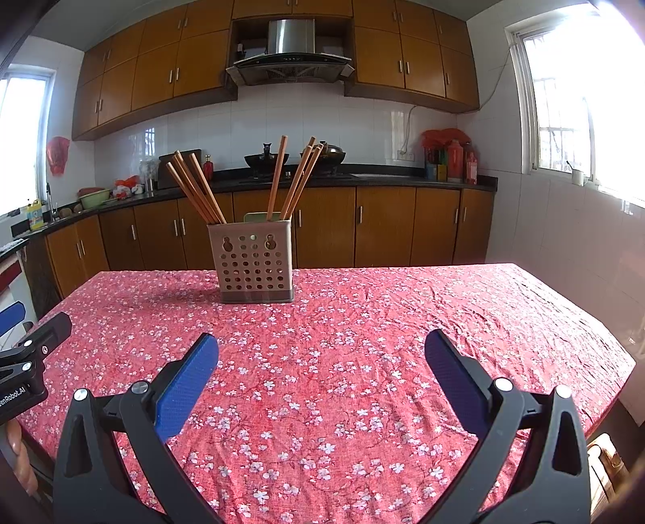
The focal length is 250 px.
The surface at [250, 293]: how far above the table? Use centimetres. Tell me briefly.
Relative to the table, the height of the surface at [250, 293] is 1.9 centimeters.
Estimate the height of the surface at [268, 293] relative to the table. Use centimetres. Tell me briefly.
Measured up from the table, the surface at [268, 293] is at 1.8 centimeters.
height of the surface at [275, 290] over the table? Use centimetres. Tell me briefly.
Measured up from the table, the surface at [275, 290] is at 2.3 centimeters.
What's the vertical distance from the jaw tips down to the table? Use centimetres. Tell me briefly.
The fingertips are 14.1 centimeters off the table.
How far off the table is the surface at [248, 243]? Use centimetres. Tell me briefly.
The surface at [248, 243] is 11.1 centimeters above the table.
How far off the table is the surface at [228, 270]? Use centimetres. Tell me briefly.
The surface at [228, 270] is 6.3 centimeters above the table.
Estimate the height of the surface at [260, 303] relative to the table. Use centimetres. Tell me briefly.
Relative to the table, the height of the surface at [260, 303] is 0.0 centimeters.
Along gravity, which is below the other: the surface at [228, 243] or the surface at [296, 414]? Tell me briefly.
The one that's lower is the surface at [296, 414].
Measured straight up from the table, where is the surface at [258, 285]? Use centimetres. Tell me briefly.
Relative to the table, the height of the surface at [258, 285] is 3.3 centimeters.
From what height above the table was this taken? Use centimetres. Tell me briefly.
The camera is 22.3 centimeters above the table.
